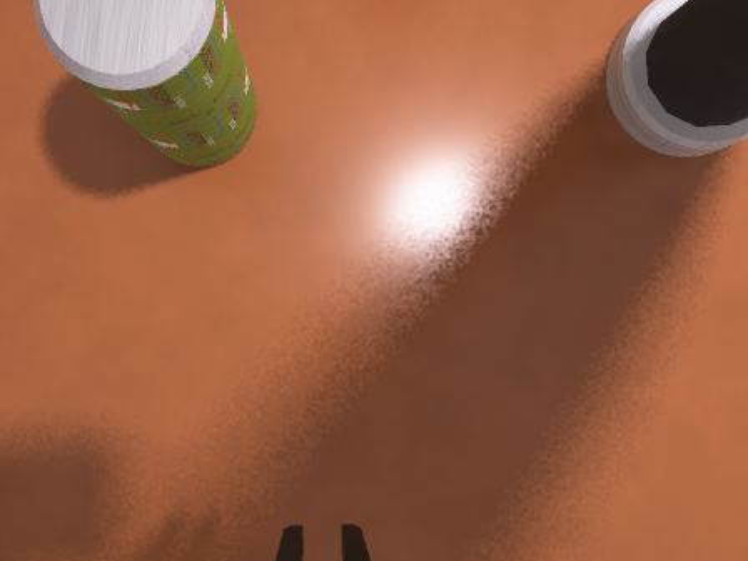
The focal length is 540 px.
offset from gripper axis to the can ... Left 6 cm; up 11 cm.
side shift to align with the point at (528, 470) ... Right 12 cm.
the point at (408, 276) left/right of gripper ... Right.
